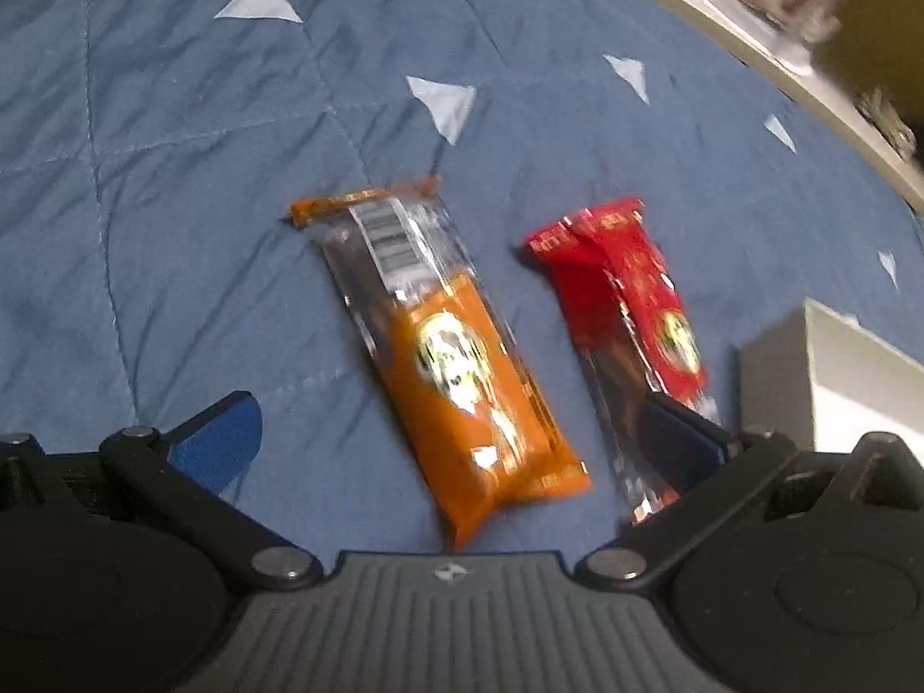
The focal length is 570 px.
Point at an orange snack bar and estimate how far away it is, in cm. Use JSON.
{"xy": [486, 439], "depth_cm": 16.6}
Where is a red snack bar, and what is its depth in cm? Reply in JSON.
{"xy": [621, 305], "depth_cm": 21.3}
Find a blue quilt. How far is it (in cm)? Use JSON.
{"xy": [236, 20], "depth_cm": 22.6}
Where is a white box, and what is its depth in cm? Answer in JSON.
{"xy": [807, 353], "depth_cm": 21.4}
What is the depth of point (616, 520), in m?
0.196
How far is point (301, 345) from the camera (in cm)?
17.8
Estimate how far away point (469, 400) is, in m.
0.169
